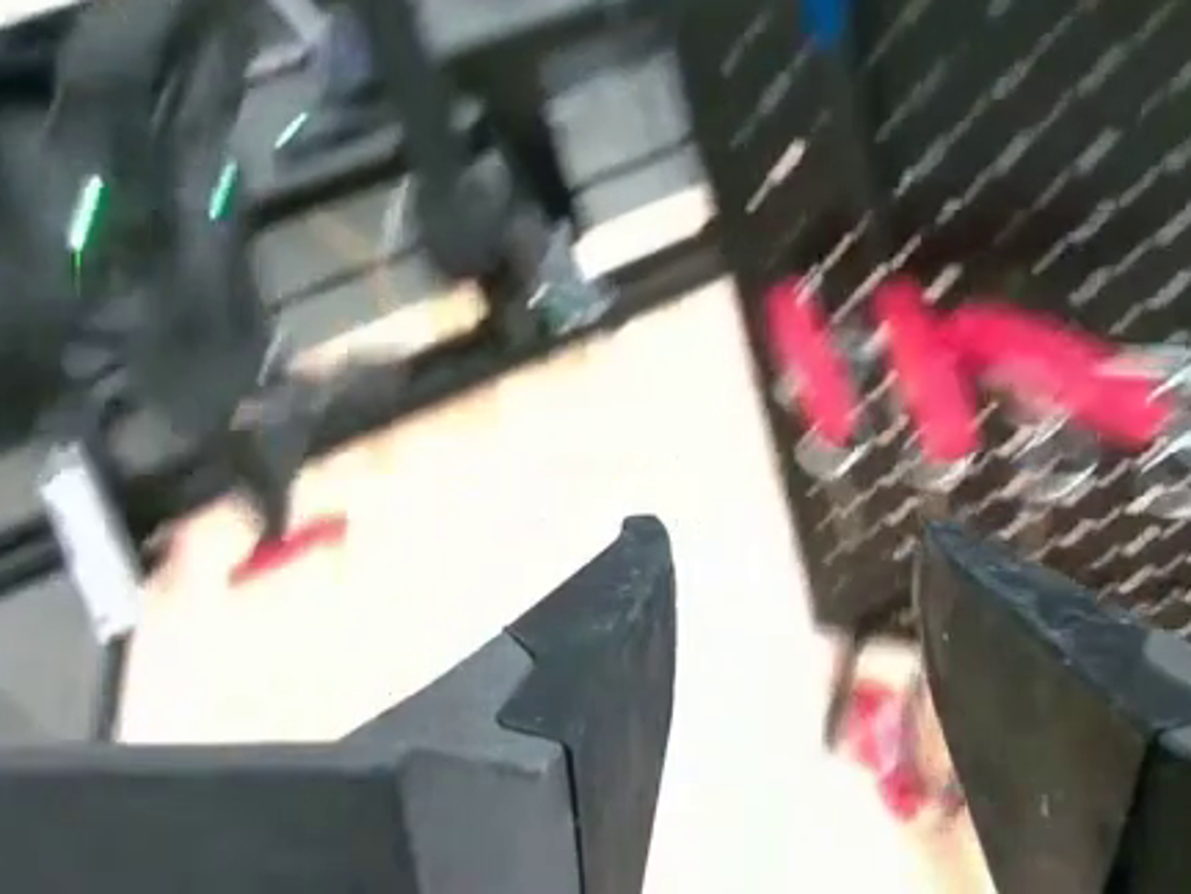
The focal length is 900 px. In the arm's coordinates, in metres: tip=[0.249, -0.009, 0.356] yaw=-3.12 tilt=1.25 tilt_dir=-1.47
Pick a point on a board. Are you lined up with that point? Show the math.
Board: at (1142, 205)
Going straight down, the gripper lands: below the image
Offset right in the image: about 0.109 m
Offset up in the image: about 0.183 m
Image right, in the arm's axes = (cos(yaw), sin(yaw)) = (cos(-3.12), sin(-3.12)) = (-1.000, -0.022)
Image up, in the arm's axes = (-sin(yaw), cos(yaw)) = (0.022, -1.000)
Move = offset right * image right + offset up * image up = 0.109 * (-1.000, -0.022) + 0.183 * (0.022, -1.000) = (-0.105, -0.185) m
Goal = tip + move = (0.249, -0.009) + (-0.105, -0.185) = (0.144, -0.194) m
Distance to move = sqrt((-0.105)^2 + (-0.185)^2) = 0.213 m
Lined up (within 0.02 m)? 0.213 >= 0.02, so no
